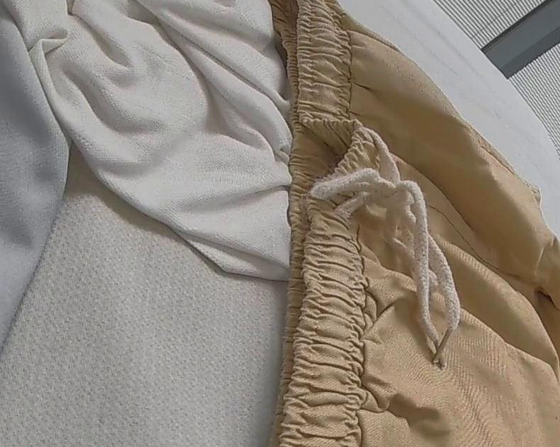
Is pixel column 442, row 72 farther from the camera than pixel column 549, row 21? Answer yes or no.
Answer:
no
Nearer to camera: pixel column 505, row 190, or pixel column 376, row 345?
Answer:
pixel column 376, row 345
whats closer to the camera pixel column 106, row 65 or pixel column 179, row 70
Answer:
pixel column 106, row 65
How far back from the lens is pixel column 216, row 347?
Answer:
11.8 cm
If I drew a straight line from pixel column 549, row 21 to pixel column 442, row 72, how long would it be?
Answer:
103.1 cm
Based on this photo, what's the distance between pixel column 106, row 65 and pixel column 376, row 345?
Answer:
14.1 cm
